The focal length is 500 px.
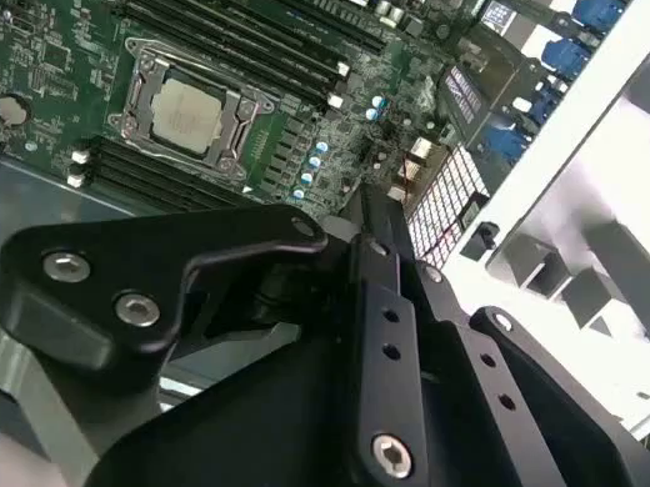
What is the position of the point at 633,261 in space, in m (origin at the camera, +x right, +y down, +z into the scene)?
(0.223, 0.013, 0.349)

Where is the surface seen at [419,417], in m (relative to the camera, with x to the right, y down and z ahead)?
(0.014, 0.026, 0.074)

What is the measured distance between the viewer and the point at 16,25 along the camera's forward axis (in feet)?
1.05

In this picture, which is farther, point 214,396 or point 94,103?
point 94,103

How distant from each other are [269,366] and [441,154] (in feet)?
0.86

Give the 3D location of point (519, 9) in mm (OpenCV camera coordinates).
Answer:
(96, -116, 239)

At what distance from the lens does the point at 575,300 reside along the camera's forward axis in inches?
16.08

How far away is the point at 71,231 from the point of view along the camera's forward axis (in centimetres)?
8.2

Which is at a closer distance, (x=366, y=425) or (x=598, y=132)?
(x=366, y=425)

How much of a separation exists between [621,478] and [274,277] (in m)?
0.08

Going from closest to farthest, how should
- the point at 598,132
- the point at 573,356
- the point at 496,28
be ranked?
the point at 496,28, the point at 598,132, the point at 573,356

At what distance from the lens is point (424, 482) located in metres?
0.06

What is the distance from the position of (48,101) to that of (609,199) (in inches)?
16.39

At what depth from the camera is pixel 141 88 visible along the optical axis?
332 mm

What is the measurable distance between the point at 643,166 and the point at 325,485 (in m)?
0.38

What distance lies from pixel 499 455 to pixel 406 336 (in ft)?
0.09

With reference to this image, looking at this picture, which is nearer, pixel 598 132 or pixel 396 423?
pixel 396 423

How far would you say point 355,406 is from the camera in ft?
0.23

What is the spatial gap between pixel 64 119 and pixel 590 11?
1.086 feet

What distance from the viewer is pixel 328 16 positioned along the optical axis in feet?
0.99

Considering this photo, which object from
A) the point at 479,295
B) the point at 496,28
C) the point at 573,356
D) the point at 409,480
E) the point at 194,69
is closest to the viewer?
the point at 409,480

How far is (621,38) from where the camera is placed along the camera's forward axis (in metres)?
0.16

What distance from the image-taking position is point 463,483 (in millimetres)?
74
